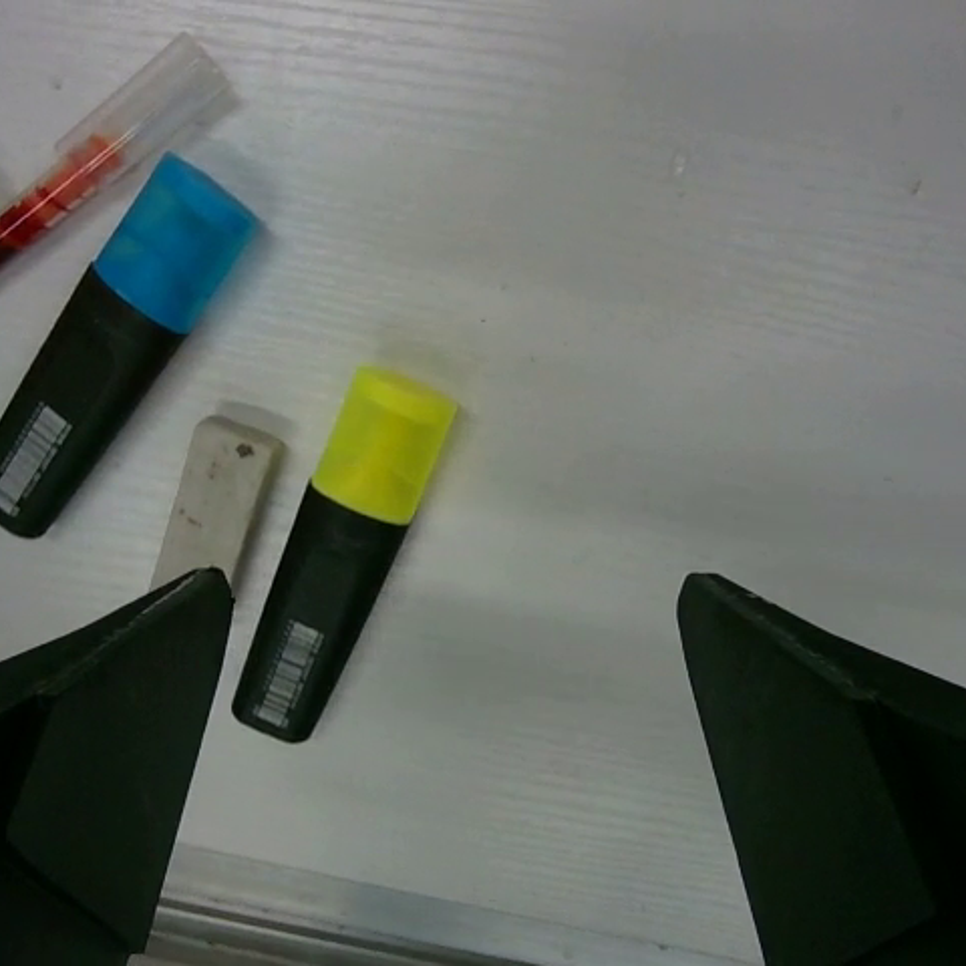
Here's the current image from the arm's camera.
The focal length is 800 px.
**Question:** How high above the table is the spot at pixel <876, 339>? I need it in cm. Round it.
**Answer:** 0 cm.

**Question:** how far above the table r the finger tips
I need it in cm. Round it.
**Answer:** 6 cm.

